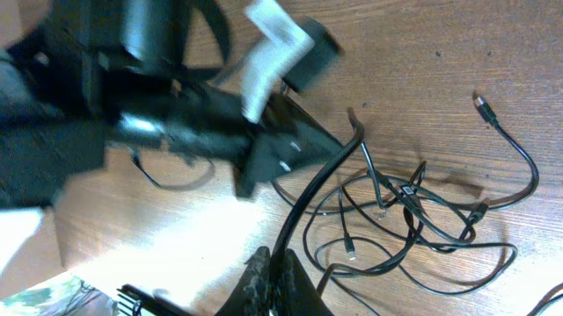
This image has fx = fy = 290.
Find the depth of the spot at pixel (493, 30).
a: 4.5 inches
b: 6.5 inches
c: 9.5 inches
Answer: c: 9.5 inches
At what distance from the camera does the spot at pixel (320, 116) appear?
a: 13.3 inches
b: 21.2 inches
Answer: a: 13.3 inches
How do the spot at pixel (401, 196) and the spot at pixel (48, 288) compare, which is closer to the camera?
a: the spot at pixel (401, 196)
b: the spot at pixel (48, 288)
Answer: a: the spot at pixel (401, 196)
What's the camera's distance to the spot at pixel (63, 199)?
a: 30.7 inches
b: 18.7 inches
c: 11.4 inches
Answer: a: 30.7 inches
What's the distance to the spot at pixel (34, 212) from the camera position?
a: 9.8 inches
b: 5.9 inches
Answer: b: 5.9 inches
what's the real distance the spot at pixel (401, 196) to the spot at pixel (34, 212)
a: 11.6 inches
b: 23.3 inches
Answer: a: 11.6 inches
